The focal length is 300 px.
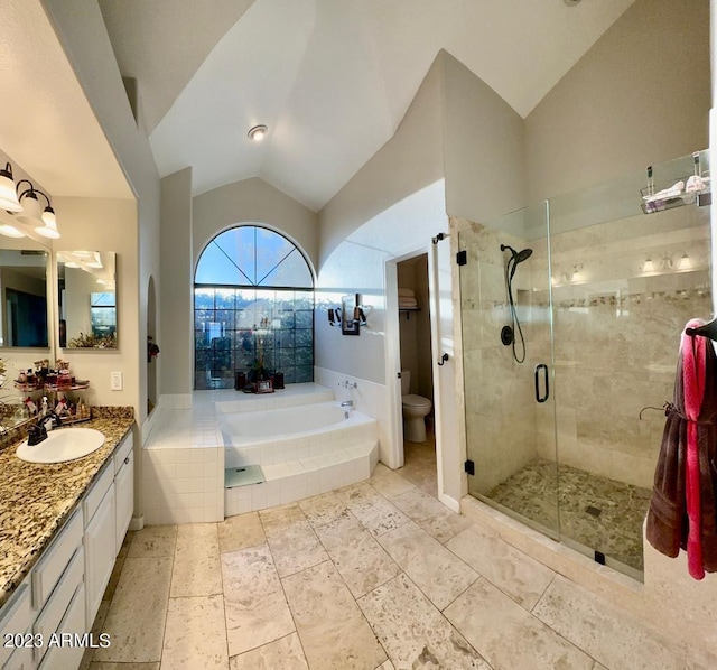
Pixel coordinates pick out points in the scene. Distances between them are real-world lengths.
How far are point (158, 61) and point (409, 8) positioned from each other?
1678 mm

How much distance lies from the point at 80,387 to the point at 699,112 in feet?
14.6

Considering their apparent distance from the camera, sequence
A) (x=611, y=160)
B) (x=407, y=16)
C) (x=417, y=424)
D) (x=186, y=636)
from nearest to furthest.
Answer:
(x=186, y=636)
(x=407, y=16)
(x=611, y=160)
(x=417, y=424)

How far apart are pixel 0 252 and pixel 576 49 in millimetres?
4274

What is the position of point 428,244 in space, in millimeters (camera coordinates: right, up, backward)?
(561, 723, -2369)

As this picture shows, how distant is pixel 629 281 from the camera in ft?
7.64

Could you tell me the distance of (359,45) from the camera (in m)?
2.19

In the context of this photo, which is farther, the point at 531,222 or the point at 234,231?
the point at 234,231

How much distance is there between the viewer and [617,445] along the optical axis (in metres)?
2.42

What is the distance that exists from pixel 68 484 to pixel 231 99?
9.16 ft

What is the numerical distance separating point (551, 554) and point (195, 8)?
374 cm

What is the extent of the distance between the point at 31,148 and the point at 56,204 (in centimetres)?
59

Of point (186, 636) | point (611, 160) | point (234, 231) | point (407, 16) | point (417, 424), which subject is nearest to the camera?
point (186, 636)

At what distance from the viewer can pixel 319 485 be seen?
8.12 feet

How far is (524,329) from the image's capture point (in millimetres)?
2668

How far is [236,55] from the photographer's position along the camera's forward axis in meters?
2.05

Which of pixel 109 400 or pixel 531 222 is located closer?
pixel 109 400

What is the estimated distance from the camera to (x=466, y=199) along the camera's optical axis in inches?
91.0

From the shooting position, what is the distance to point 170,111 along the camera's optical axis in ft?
7.29

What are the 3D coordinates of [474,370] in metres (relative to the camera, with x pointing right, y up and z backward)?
(0.92, -0.28, -2.35)

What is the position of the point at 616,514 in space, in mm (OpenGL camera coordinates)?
(1770, -1232, -2025)

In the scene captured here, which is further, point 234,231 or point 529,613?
point 234,231

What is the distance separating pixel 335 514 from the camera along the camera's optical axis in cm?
220
